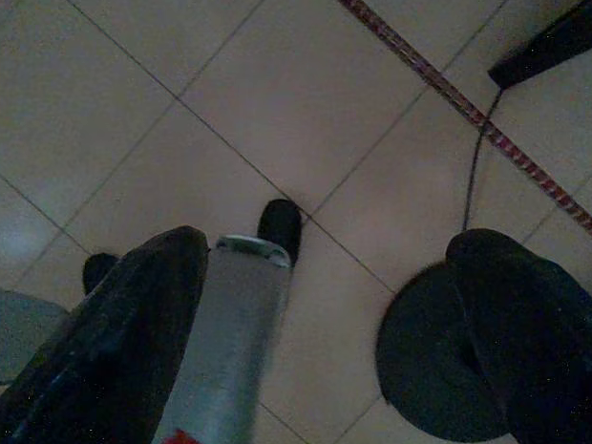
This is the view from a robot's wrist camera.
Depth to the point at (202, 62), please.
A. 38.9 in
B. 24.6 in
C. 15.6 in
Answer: B
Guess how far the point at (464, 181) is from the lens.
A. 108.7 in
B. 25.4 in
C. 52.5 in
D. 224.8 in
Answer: B
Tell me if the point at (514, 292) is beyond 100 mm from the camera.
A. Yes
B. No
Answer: B
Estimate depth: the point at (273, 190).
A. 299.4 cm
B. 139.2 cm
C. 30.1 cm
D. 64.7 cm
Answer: D
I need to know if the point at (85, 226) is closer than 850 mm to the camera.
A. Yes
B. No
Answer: A
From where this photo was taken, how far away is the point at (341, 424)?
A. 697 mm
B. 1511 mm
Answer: A
